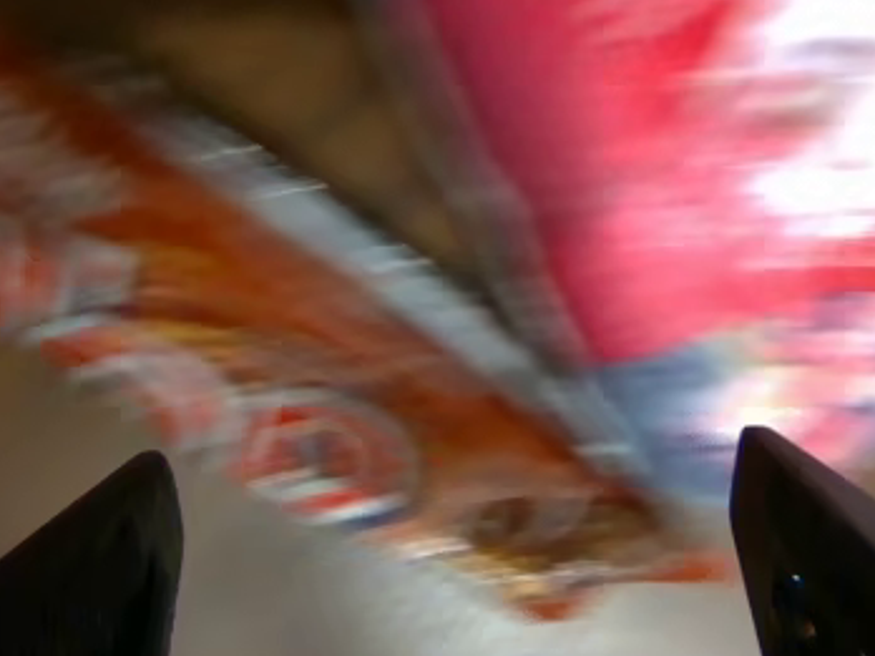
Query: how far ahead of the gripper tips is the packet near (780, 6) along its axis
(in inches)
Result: Approx. 2.1 in
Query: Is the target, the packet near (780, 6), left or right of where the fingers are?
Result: Right
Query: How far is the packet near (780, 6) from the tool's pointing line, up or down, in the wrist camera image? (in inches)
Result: 1.9 in up
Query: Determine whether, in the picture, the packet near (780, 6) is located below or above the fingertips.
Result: Above
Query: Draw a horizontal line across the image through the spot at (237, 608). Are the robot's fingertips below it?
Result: No
